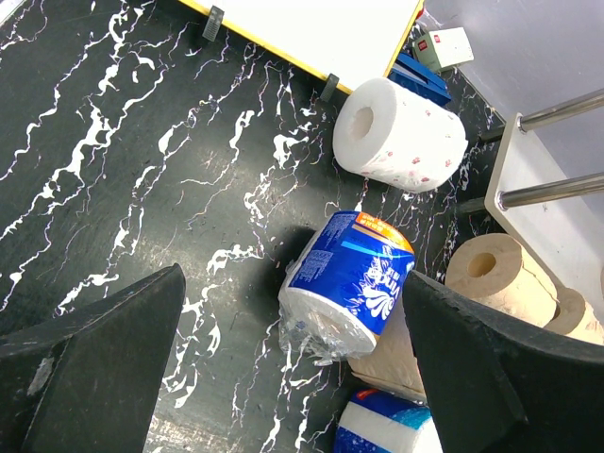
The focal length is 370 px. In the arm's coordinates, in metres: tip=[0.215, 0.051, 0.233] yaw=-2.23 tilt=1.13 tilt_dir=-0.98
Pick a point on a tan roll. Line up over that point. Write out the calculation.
Tan roll: pixel (492, 271)
Going straight down, the gripper lands at: (156, 282)
Offset right in the image ≈ 0.403 m
Offset up in the image ≈ 0.021 m
Image right, in the arm's axes = (cos(yaw), sin(yaw)) = (cos(-2.23), sin(-2.23)) = (-0.612, -0.790)
Image up, in the arm's axes = (-sin(yaw), cos(yaw)) = (0.790, -0.612)
Move = offset right × image right + offset up × image up = 0.403 × (-0.612, -0.790) + 0.021 × (0.790, -0.612) = (-0.230, -0.331) m
Target = tip + move = (0.215, 0.051) + (-0.230, -0.331) = (-0.015, -0.280) m
Distance to move = √((-0.230)² + (-0.331)²) = 0.403 m
Lined up to begin with (within 0.02 m)? 0.403 ≥ 0.02, so no
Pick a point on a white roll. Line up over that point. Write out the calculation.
White roll: pixel (394, 139)
Going straight down, the gripper lands at: (156, 282)
Offset right in the image ≈ 0.203 m
Offset up in the image ≈ 0.150 m
Image right, in the arm's axes = (cos(yaw), sin(yaw)) = (cos(-2.23), sin(-2.23)) = (-0.612, -0.790)
Image up, in the arm's axes = (-sin(yaw), cos(yaw)) = (0.790, -0.612)
Move = offset right × image right + offset up × image up = 0.203 × (-0.612, -0.790) + 0.150 × (0.790, -0.612) = (-0.006, -0.252) m
Target = tip + move = (0.215, 0.051) + (-0.006, -0.252) = (0.209, -0.201) m
Distance to move = √((-0.006)² + (-0.252)²) = 0.252 m
Lined up to begin with (within 0.02 m)? 0.252 ≥ 0.02, so no
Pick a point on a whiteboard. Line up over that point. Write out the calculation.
Whiteboard: pixel (349, 40)
Going straight down, the gripper lands at: (156, 282)
Offset right in the image ≈ 0.179 m
Offset up in the image ≈ 0.279 m
Image right, in the arm's axes = (cos(yaw), sin(yaw)) = (cos(-2.23), sin(-2.23)) = (-0.612, -0.790)
Image up, in the arm's axes = (-sin(yaw), cos(yaw)) = (0.790, -0.612)
Move = offset right × image right + offset up × image up = 0.179 × (-0.612, -0.790) + 0.279 × (0.790, -0.612) = (0.111, -0.312) m
Target = tip + move = (0.215, 0.051) + (0.111, -0.312) = (0.326, -0.261) m
Distance to move = √(0.111² + (-0.312)²) = 0.331 m
Lined up to begin with (within 0.02 m)? 0.331 ≥ 0.02, so no
